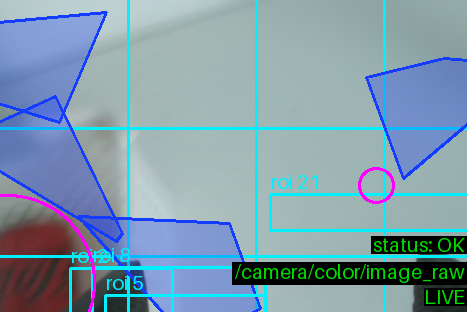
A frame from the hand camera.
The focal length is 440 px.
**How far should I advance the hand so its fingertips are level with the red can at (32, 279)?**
approximately 7.5 inches

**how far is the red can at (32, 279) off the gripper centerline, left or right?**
7.3 inches left

